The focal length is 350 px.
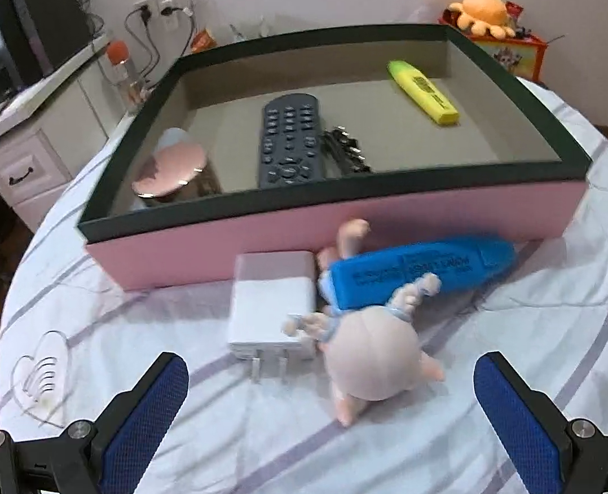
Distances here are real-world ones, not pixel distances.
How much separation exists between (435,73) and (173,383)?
350 millimetres

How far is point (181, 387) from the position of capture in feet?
0.34

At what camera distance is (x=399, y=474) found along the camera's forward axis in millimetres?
116

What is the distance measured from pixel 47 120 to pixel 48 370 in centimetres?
81.0

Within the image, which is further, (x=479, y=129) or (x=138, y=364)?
(x=479, y=129)

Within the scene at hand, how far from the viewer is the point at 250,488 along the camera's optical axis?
0.12m

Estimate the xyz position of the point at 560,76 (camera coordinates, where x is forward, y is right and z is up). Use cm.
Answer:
(106.1, 108.7, 75.2)

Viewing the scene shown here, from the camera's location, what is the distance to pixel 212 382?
0.507ft

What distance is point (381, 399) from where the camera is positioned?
0.424 ft

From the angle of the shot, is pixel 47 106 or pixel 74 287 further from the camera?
pixel 47 106

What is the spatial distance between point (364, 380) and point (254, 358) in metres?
0.06

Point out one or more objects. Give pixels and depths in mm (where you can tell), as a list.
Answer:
- white charger block (272, 307): 157 mm
- blue highlighter (418, 269)
- pale pig figurine (370, 358): 123 mm

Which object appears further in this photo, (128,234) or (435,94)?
(435,94)

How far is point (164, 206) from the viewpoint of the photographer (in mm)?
154

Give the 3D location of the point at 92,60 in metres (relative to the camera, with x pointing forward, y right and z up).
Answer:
(0.842, -0.684, 0.593)

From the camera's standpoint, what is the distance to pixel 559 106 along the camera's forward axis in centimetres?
26.0

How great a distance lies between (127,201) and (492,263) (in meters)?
0.22

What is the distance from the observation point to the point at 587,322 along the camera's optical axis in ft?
0.44
